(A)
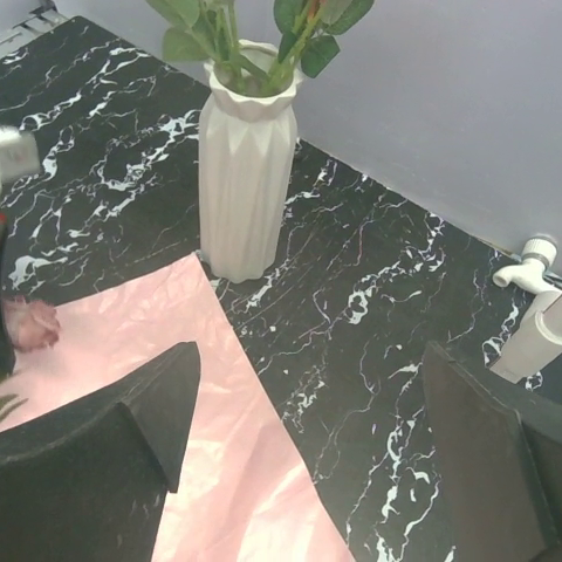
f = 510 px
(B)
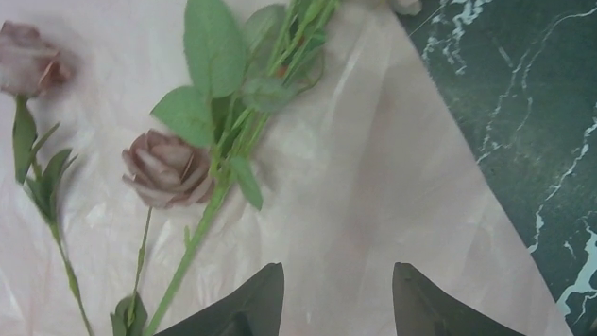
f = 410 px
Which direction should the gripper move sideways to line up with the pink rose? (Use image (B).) left
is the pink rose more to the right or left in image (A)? left
